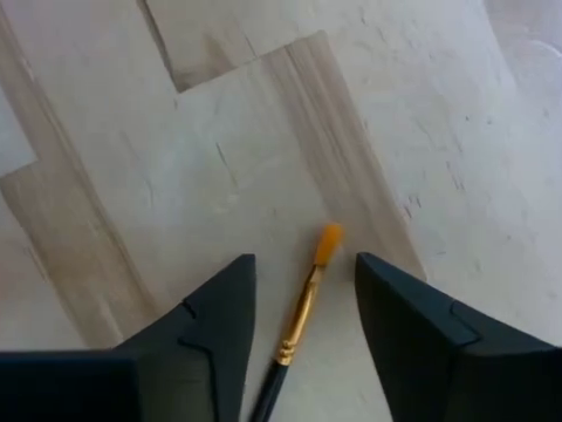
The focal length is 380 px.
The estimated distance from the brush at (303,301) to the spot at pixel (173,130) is two inches.
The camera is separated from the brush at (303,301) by four inches.
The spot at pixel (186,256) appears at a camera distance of four inches.
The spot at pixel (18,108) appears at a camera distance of four inches.
